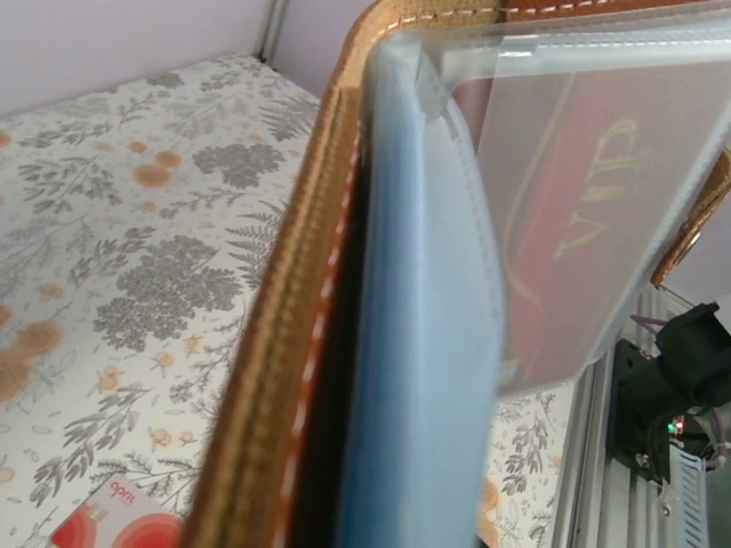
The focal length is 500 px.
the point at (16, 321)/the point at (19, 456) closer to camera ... the point at (19, 456)
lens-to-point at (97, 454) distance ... 347 millimeters
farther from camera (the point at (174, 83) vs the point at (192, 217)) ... the point at (174, 83)
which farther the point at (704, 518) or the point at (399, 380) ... the point at (704, 518)
